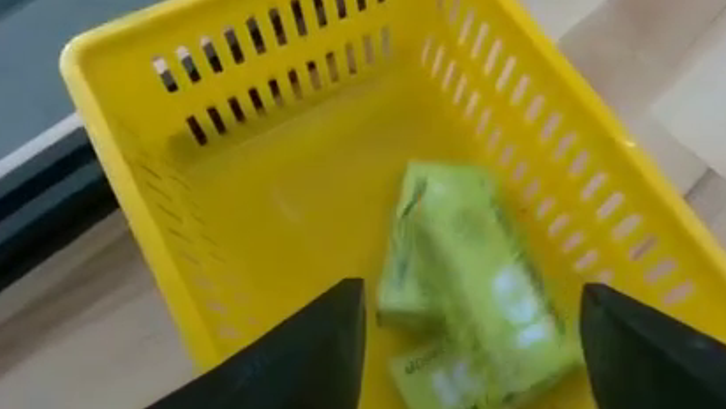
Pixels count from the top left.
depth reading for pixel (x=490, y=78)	18.3 cm.
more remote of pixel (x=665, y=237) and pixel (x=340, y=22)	Pixel (x=340, y=22).
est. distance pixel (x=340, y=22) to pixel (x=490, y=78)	5.5 cm.
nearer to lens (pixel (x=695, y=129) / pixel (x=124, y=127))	Pixel (x=124, y=127).
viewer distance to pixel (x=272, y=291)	19.3 cm.
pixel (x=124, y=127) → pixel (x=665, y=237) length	15.9 cm.
